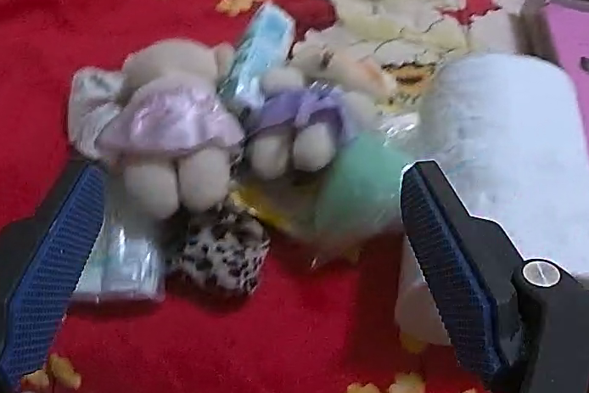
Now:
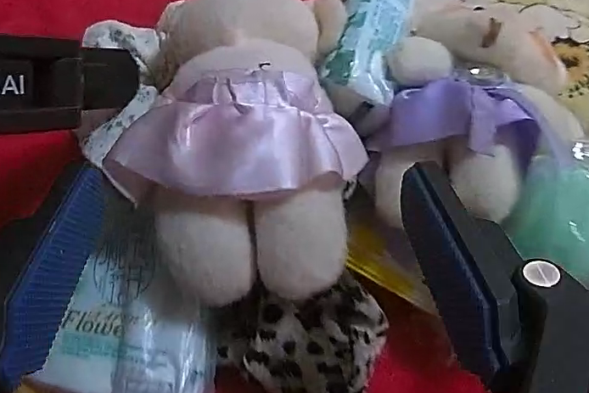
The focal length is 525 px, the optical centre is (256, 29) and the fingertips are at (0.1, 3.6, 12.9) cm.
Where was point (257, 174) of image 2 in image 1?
[176, 139]
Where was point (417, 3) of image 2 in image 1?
[290, 46]
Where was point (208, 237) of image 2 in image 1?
[152, 178]
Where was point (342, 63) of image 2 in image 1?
[231, 84]
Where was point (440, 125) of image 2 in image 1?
[284, 114]
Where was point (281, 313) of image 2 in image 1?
[200, 229]
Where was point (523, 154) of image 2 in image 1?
[336, 129]
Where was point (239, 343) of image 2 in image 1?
[179, 254]
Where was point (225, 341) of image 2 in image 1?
[170, 255]
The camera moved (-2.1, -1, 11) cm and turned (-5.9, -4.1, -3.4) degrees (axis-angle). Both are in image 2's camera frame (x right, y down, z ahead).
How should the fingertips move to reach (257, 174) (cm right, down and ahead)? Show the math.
In image 1: (176, 139)
Lens distortion: small
Without the rotation = (176, 139) rotated by (5.9, 4.1, 3.4) degrees = (210, 79)
Parallax in y = 79 - 174 = -95 px
Pixels from centre = 79 - 29 = 50 px
Depth = (focal length × move down - pixels from centre × move ahead) / parallax = (525 × (-1) - 50 × 11) / (-95) = (-525 - 550) / (-95) = -1075 / (-95) = 11.3 cm
Right of the camera = (x - centre x) × depth / focal length = (257 - 256) × 11.3 / 525 = 0.0 cm
Down from the camera = (y - centre y) × depth / focal length = (174 - 29) × 11.3 / 525 = 3.1 cm
From the fingertips = (right, down, depth) - fingertips = (0.0, 3.1, 11.3) - (0.1, 3.6, 12.9) = (-0.1, -0.5, -1.6) cm
Between the fingers? yes
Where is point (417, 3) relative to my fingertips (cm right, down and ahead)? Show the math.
In image 1: (290, 46)
Lens distortion: too large to triangulate
Depth by eye ≈ 18.7 cm
Right of the camera ≈ 5.9 cm
Down from the camera ≈ -1.0 cm
From the fingertips = (right, down, depth) - fingertips = (5.9, -1.0, 18.7) - (0.1, 3.6, 12.9) = (5.8, -4.6, 5.8) cm
Between the fingers? no
